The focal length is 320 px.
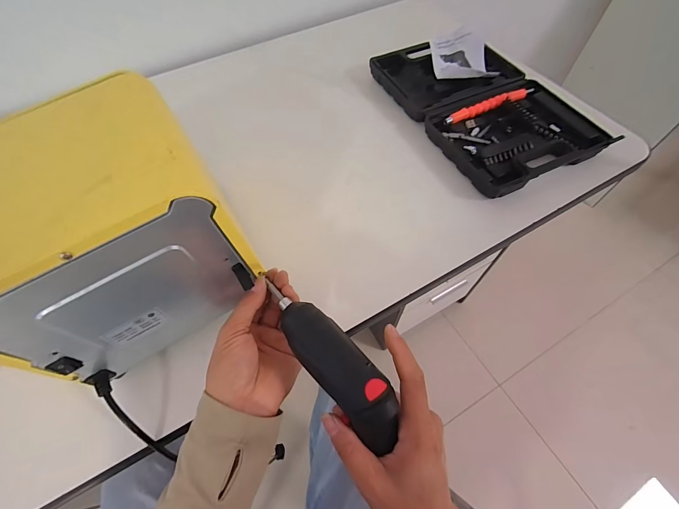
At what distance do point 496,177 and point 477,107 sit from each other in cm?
13.1

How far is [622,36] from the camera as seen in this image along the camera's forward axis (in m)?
1.138

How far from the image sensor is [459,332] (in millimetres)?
1177

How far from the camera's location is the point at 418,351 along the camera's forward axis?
111.1 centimetres

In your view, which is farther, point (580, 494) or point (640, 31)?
point (640, 31)

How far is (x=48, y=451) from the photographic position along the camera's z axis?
0.313 meters

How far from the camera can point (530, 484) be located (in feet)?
2.962

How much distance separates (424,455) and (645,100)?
163.8cm

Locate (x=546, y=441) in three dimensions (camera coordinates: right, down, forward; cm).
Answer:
(61.9, 55.8, 96.5)

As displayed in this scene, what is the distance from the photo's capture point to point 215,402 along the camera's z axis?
0.246m

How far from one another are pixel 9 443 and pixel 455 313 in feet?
3.818

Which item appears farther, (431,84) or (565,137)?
(431,84)

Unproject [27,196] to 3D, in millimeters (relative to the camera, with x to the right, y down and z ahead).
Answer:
(-216, -40, 224)

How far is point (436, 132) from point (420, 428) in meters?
0.401

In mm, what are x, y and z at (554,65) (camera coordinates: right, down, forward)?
(924, -811, 1385)

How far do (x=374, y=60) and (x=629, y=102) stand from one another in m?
1.310

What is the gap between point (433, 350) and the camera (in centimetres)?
113.4

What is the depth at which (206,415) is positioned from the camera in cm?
24.2

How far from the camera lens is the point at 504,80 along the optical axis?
0.555 m

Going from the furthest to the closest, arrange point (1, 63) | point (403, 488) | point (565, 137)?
point (1, 63), point (565, 137), point (403, 488)

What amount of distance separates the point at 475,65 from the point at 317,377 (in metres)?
0.594

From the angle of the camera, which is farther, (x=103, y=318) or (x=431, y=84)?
(x=431, y=84)

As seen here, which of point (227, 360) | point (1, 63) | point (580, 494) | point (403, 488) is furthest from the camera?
point (580, 494)
